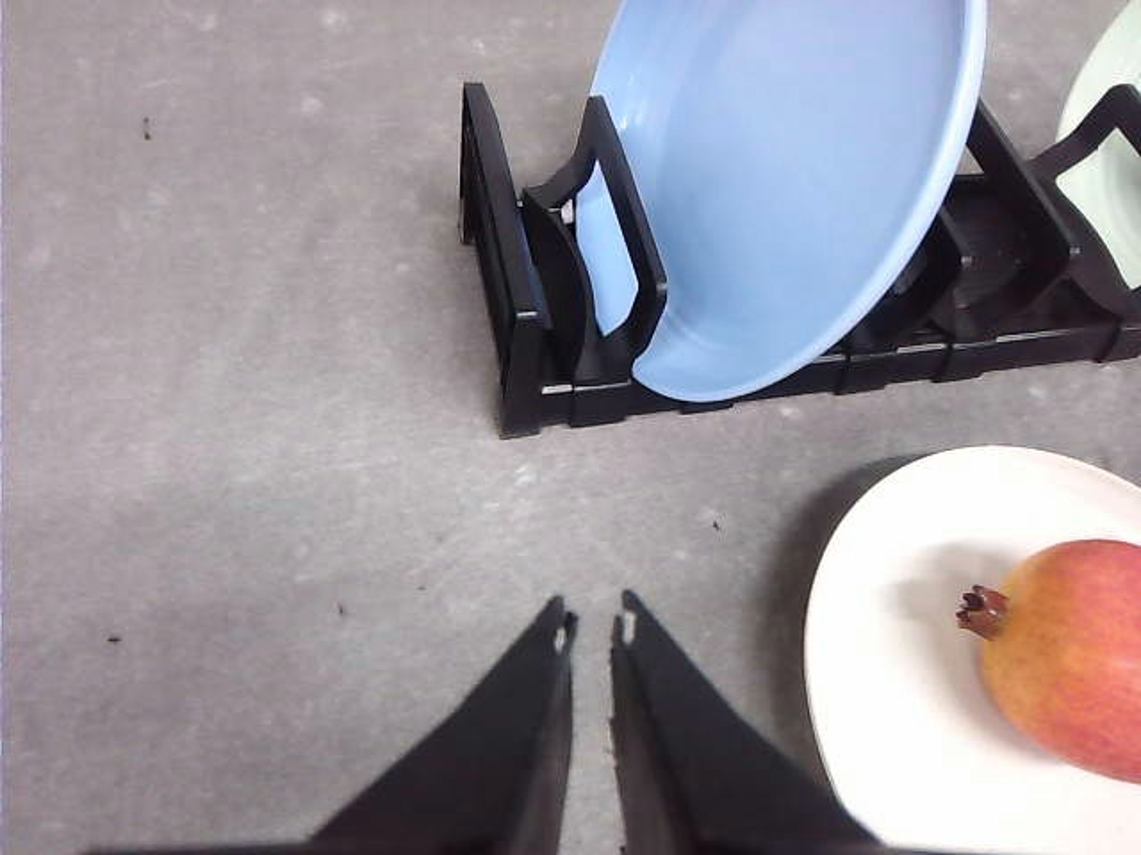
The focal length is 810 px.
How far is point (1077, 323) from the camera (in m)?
0.389
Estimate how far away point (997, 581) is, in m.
0.337
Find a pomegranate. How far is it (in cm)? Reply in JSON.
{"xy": [1059, 627], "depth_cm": 25.9}
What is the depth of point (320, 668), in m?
0.278
